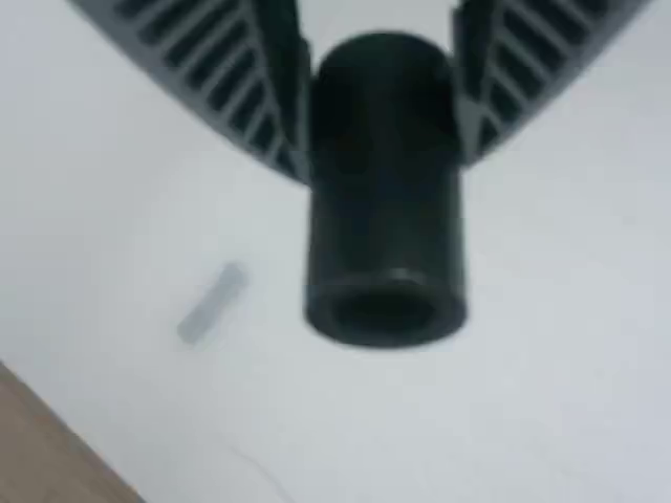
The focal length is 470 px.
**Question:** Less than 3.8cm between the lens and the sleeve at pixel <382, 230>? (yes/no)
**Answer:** no

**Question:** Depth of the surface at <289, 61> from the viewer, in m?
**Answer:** 0.094m

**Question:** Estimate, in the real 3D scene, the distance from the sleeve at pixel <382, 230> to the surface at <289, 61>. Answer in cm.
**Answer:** 3.8cm

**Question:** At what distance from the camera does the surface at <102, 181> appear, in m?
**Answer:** 0.243m

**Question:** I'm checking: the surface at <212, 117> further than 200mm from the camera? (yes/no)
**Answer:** no

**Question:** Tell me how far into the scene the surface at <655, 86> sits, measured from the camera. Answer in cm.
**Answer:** 26.8cm

